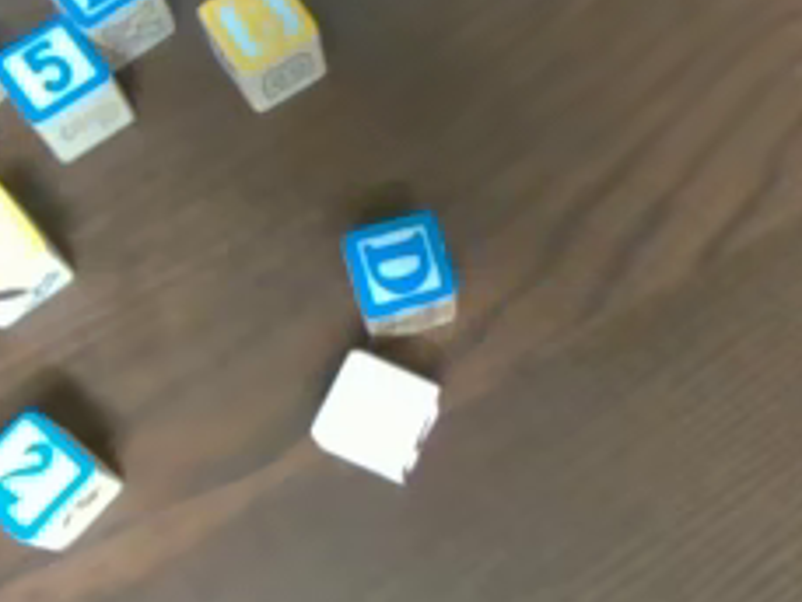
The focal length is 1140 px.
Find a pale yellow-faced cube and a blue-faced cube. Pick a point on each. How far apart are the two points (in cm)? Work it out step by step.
Pale yellow-faced cube: pixel (264, 40), depth ≈ 39.0 cm
Blue-faced cube: pixel (40, 484), depth ≈ 34.3 cm
Difference across the image ≈ 15.8 cm
Depth difference = 39.0 - 34.3 = 4.7 cm
Distance = √(difference across the image² + depth difference²) = √(15.8² + 4.7²) = 16.5 cm
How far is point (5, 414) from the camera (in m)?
0.381
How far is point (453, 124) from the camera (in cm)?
42.1
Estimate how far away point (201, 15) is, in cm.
39.1
